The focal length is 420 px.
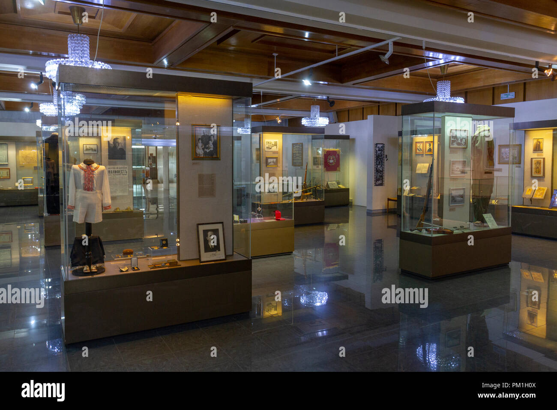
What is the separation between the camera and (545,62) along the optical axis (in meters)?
7.65

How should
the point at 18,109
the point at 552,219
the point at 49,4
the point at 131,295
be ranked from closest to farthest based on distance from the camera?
the point at 131,295 < the point at 49,4 < the point at 552,219 < the point at 18,109

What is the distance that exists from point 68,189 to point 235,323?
2240 millimetres

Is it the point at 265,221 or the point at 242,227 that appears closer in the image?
the point at 242,227

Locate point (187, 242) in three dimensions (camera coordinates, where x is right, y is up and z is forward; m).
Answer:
(-1.05, -0.43, 4.80)

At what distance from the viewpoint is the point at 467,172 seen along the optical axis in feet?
22.6

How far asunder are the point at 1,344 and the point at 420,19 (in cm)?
620

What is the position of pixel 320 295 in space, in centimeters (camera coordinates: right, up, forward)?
(57, -122, 564)

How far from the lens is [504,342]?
162 inches

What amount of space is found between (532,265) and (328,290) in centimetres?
401

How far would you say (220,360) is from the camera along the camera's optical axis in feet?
12.3

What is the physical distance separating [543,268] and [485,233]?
124 centimetres

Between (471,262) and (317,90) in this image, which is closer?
(471,262)

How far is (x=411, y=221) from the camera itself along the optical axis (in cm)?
657

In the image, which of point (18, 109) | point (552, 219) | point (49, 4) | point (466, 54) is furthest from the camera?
point (18, 109)

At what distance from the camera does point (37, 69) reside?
755 centimetres

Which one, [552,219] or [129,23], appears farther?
[552,219]

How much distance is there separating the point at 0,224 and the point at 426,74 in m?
12.7

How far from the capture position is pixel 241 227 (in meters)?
4.96

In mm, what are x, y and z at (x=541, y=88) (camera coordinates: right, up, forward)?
(6754, 2973, 10672)

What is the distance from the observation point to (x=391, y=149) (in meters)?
15.5

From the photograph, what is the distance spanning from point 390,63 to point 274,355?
6775 mm

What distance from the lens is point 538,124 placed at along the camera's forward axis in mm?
9922
